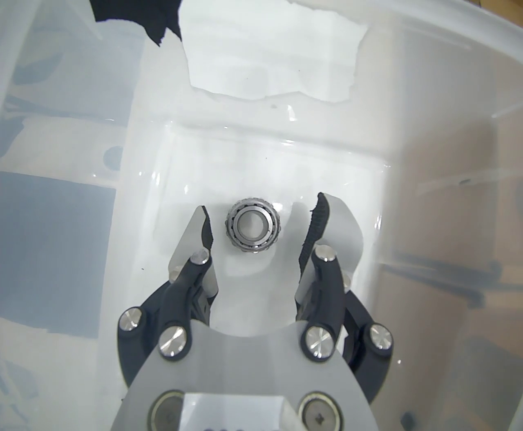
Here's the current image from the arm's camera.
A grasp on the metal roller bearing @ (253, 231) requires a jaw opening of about 3.5 cm.
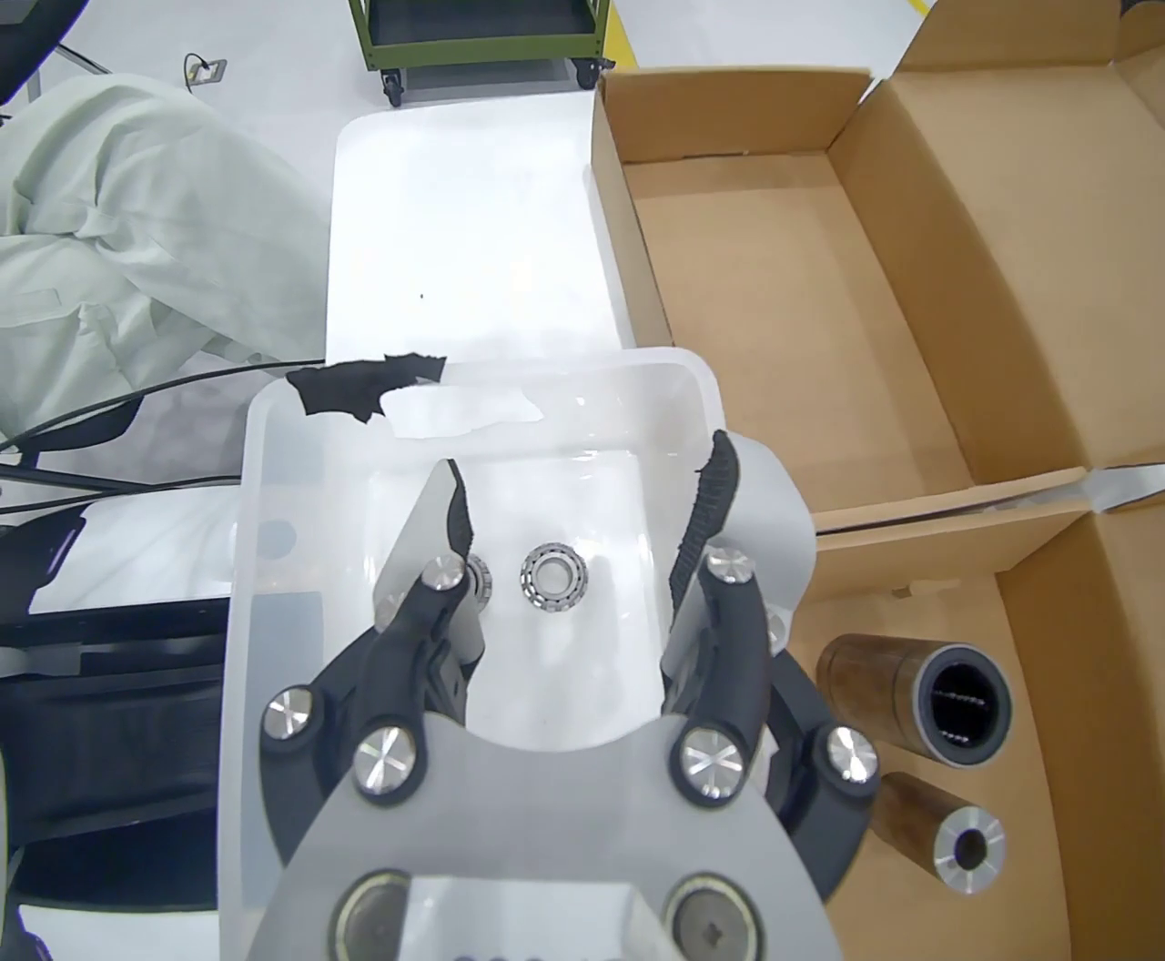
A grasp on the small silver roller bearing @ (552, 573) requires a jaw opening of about 3.8 cm.
